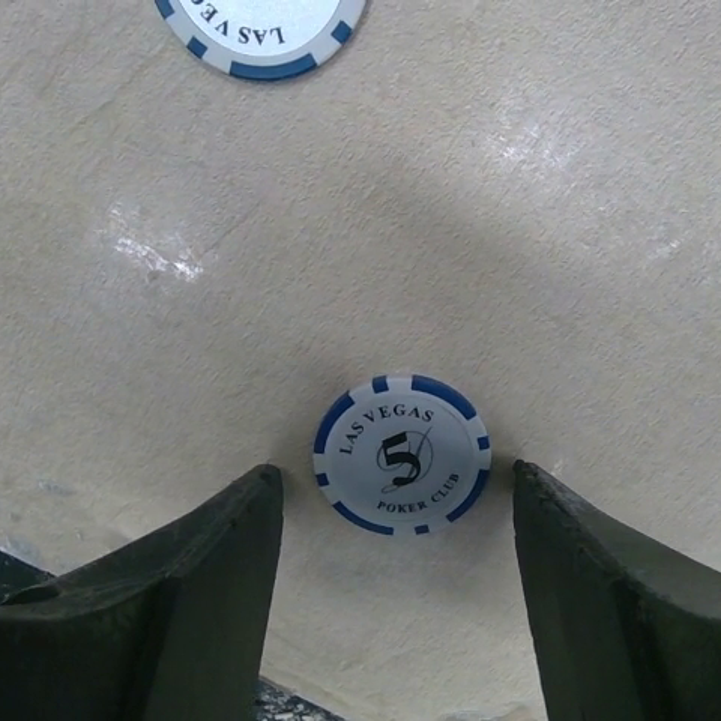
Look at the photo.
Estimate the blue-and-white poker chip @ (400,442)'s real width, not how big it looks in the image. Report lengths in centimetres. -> 4.0 centimetres
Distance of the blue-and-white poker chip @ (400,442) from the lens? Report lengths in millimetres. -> 147 millimetres
